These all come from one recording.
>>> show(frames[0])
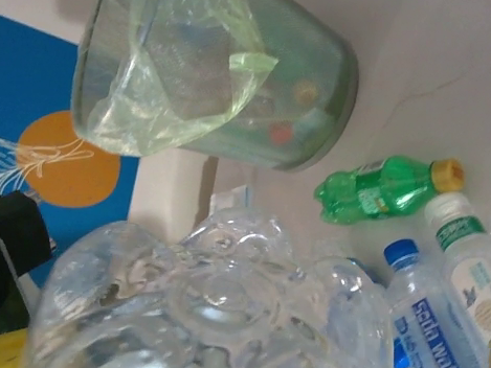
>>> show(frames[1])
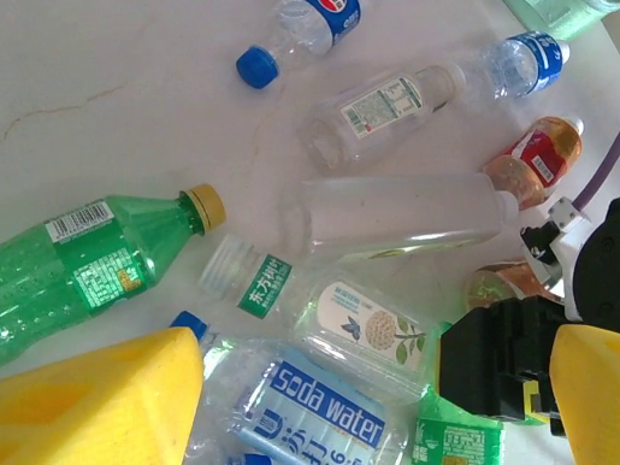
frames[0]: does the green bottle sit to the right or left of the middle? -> right
